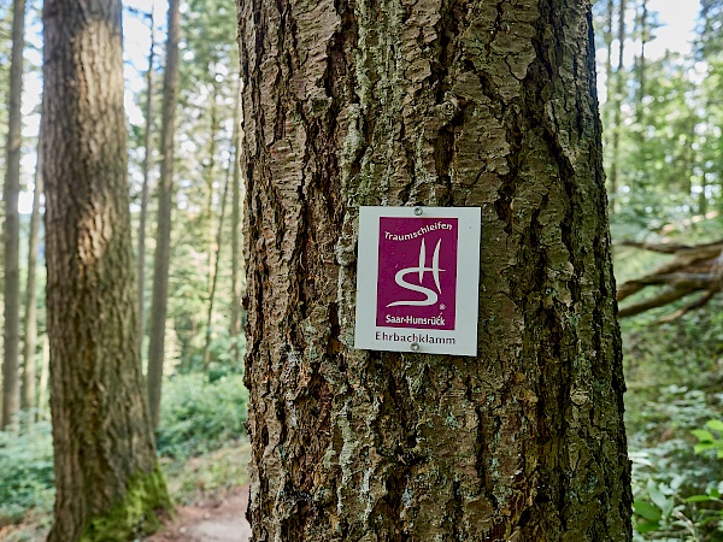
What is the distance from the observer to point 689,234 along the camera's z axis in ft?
21.3

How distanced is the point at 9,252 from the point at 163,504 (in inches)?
300

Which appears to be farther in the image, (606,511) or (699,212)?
(699,212)

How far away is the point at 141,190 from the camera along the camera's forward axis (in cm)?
1215

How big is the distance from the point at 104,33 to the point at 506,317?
4.24 meters

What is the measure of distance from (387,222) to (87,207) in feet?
11.9

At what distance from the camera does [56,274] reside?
3760 mm

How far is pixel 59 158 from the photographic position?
12.5ft

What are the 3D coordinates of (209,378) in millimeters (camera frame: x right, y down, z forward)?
(-3471, 2456, 11930)

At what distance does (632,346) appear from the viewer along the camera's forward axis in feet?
20.3

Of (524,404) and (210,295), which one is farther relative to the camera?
(210,295)

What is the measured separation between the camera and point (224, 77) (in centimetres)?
1294

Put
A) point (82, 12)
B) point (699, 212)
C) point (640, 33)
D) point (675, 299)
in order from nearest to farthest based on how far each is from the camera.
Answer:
point (82, 12), point (675, 299), point (699, 212), point (640, 33)

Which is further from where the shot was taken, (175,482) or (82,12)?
(175,482)

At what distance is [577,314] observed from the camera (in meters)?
0.85

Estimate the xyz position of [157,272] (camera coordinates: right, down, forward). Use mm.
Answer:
(-3314, 29, 8500)

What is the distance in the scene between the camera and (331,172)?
0.88 m

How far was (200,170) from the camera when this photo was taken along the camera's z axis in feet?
47.4

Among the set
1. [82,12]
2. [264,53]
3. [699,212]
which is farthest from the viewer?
[699,212]

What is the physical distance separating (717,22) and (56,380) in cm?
1012

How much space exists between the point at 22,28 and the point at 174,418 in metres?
7.97

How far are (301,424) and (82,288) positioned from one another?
3.44m

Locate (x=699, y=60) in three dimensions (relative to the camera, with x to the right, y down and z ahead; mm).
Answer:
(5867, -3650, 9094)
